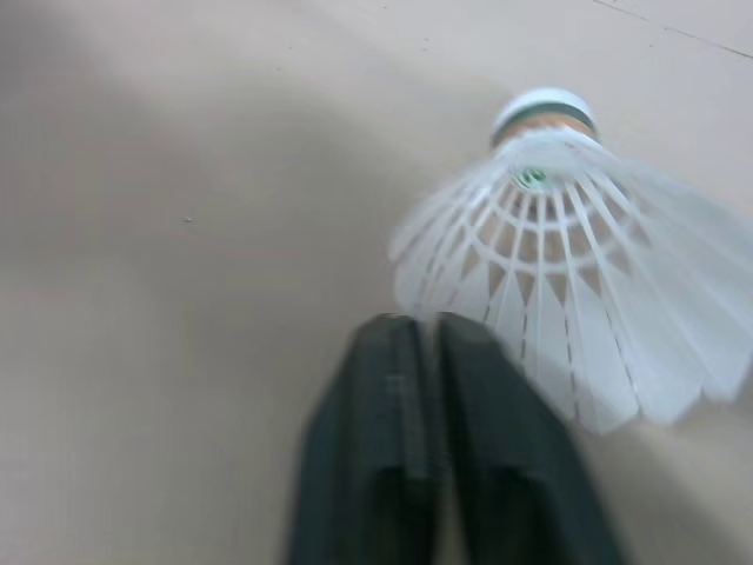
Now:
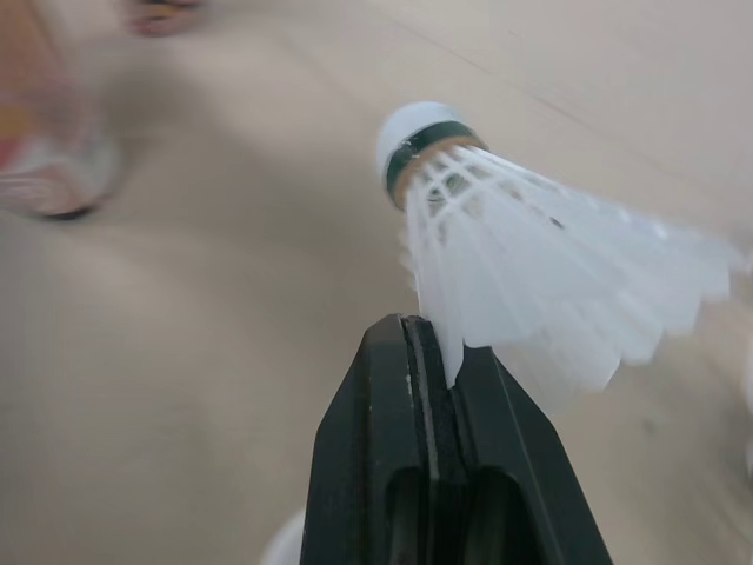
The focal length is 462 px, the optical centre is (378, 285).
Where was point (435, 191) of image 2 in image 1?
moved
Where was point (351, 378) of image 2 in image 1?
on the gripper
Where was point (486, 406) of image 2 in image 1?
on the gripper
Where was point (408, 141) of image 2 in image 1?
moved
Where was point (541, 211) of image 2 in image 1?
moved
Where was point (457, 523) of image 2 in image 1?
on the gripper
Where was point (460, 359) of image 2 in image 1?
moved
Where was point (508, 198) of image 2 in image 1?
moved
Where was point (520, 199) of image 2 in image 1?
moved
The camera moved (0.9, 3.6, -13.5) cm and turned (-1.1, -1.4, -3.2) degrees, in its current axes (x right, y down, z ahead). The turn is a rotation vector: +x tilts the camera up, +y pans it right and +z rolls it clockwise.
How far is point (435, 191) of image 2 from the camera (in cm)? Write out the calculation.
Match in image 1: it moved, so can't triangulate
Depth by eye ≈ 10.4 cm
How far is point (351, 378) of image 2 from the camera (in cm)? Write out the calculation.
Match in image 1: it moves with the camera, so can't triangulate
Depth by eye ≈ 7.1 cm
